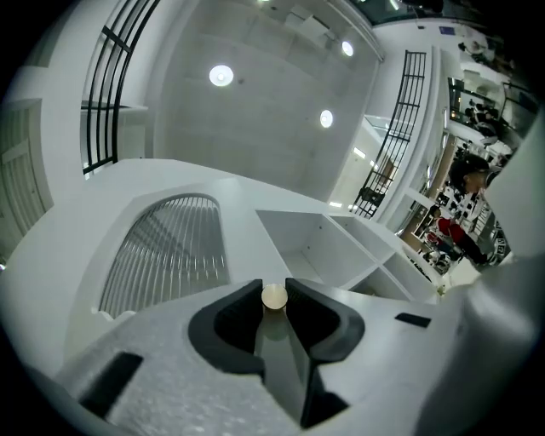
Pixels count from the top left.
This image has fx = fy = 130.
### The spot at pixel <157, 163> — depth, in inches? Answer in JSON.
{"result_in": 49.8}

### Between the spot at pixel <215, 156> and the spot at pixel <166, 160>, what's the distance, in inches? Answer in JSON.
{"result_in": 109.5}

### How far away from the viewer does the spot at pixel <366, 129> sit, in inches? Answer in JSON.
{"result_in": 166.4}

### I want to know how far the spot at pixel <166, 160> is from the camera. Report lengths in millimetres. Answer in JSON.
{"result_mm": 1420}

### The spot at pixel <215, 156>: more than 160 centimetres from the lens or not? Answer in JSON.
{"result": true}

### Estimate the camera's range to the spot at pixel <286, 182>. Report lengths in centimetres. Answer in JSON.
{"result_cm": 540.2}

